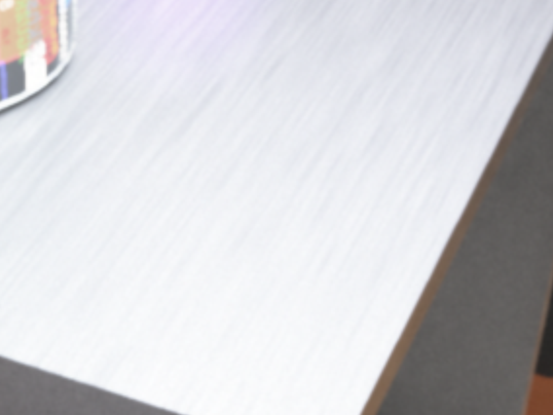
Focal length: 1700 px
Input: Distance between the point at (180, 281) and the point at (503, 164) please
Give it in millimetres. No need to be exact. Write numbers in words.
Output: two hundred twenty-nine millimetres
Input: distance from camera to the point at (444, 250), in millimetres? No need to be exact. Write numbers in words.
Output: three hundred thirty-four millimetres
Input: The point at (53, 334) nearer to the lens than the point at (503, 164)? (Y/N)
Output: Y
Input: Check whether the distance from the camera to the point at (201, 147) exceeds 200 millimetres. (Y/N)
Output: Y
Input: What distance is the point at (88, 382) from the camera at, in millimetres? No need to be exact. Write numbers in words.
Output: two hundred ninety-seven millimetres
